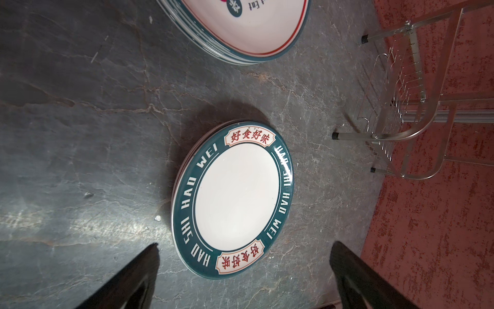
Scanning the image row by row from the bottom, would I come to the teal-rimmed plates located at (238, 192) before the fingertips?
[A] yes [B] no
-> B
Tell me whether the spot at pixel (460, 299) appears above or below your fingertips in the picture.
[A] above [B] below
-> B
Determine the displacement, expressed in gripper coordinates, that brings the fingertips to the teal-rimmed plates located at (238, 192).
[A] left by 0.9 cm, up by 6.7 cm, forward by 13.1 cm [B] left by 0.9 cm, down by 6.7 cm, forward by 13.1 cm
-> B
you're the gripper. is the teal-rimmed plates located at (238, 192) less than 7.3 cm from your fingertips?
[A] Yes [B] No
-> B
